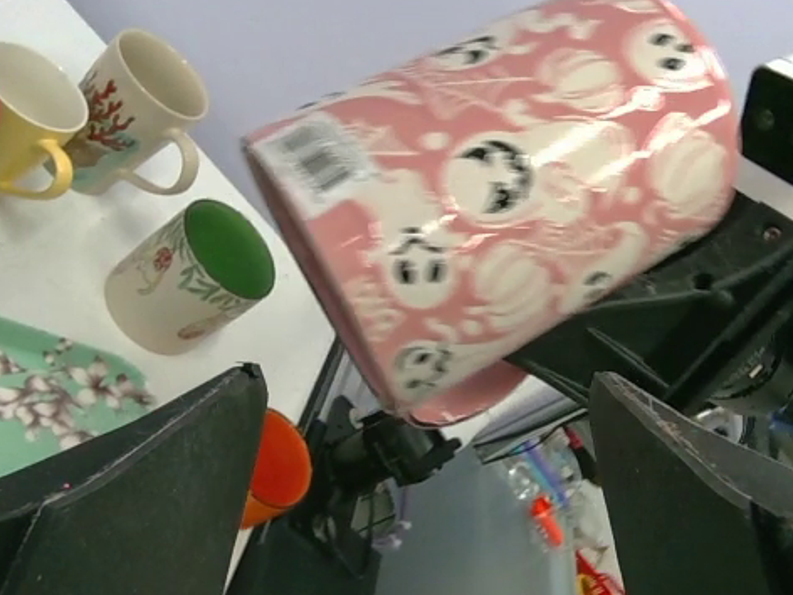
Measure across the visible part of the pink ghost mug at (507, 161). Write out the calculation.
True span ≈ 7.9 cm
Opposite edges: (449, 45), (581, 308)
Span in the image = √((581 − 449)² + (308 − 45)²) = 294 px
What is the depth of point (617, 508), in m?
0.124
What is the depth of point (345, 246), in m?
0.143
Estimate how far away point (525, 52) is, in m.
0.167
